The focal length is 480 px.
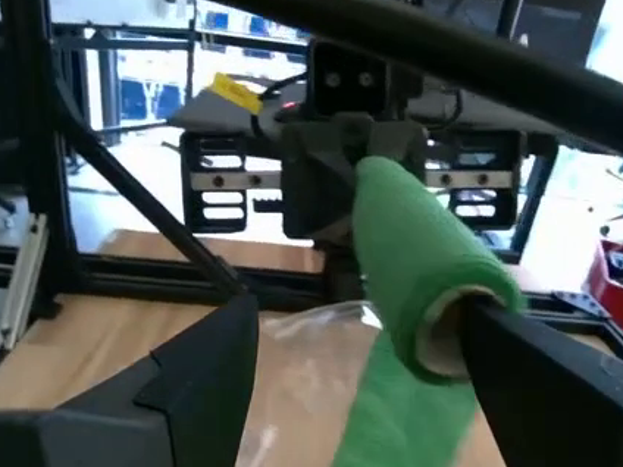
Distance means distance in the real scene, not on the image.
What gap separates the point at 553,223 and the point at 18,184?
3.225 meters

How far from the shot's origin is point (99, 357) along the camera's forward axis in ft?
1.664

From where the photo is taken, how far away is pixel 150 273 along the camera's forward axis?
0.639 m

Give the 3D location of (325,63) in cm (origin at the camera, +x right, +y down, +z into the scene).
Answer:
(0.7, -8.8, 24.7)

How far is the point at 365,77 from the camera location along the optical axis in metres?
0.252

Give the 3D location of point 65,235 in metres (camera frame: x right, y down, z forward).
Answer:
(-0.294, 0.003, 0.571)

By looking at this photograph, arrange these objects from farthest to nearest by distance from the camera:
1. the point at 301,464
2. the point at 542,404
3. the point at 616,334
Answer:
the point at 616,334, the point at 301,464, the point at 542,404

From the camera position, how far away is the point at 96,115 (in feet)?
9.768

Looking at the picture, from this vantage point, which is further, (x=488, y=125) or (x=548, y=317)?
(x=548, y=317)

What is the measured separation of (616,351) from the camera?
618 millimetres

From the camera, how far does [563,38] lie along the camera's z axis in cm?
308.0

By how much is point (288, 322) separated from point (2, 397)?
0.299 metres

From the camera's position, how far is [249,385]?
0.097 meters

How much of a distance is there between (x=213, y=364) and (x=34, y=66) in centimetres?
52.1

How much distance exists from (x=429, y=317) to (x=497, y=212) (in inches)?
6.89

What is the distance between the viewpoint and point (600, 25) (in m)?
3.175

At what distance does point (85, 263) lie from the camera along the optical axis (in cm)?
63.0

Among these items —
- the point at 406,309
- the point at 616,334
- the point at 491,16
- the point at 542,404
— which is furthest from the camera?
the point at 491,16

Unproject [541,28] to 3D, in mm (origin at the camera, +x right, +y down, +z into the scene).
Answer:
(1501, -1338, 3058)

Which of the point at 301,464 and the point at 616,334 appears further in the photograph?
the point at 616,334

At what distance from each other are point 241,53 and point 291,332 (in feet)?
9.463

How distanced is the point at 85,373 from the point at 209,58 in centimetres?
293.4

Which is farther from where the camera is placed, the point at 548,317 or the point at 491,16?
the point at 491,16
